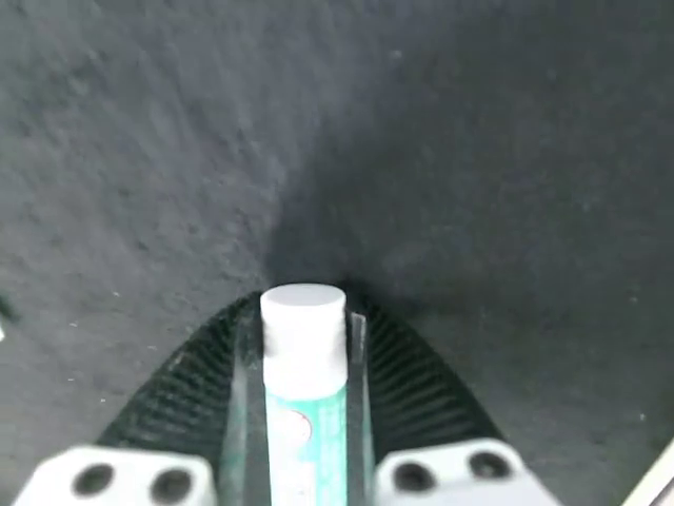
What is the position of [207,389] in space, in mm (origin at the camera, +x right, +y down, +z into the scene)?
(-24, 28, 95)

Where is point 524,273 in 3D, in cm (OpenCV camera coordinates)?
(4.2, 0.5, 10.5)

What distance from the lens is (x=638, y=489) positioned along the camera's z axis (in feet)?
0.477

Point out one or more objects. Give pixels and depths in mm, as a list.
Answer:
- glue stick (302, 369): 121 mm

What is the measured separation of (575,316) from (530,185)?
0.038m

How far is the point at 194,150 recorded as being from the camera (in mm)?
101

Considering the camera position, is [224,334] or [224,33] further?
[224,334]

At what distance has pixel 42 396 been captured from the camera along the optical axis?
18.6 centimetres

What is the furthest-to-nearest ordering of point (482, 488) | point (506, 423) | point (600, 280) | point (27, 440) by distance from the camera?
point (27, 440) > point (506, 423) > point (600, 280) > point (482, 488)

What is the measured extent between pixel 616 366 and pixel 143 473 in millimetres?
107

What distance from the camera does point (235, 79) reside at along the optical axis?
89 mm

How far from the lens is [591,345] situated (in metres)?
0.114

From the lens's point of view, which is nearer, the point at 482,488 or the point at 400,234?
the point at 482,488

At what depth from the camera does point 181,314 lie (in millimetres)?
137

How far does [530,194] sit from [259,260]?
0.208 ft

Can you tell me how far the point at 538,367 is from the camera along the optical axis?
0.403 feet

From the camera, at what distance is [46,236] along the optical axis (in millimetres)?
127

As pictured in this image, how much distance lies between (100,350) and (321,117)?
11.4 centimetres
